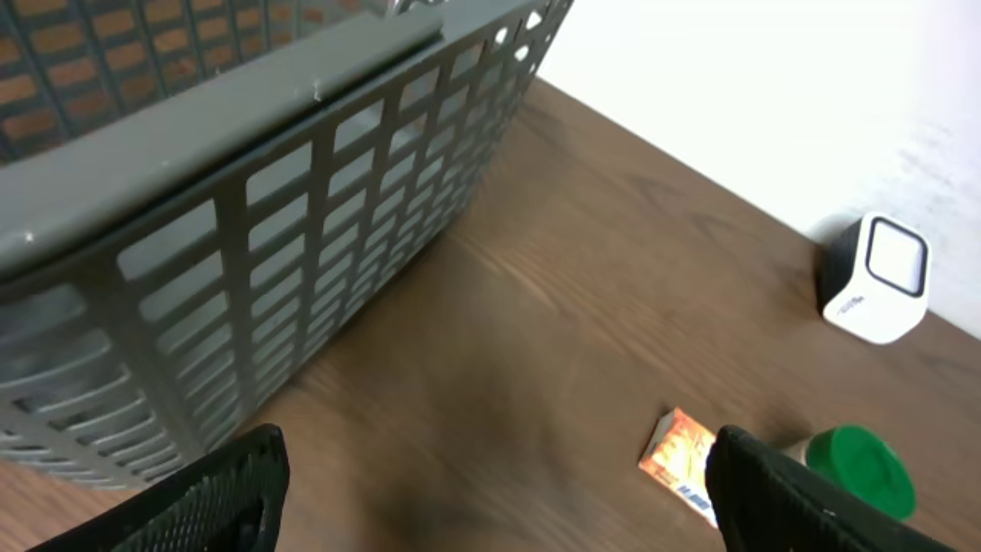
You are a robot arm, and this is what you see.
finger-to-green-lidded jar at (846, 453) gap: 36.1cm
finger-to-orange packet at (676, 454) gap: 31.7cm
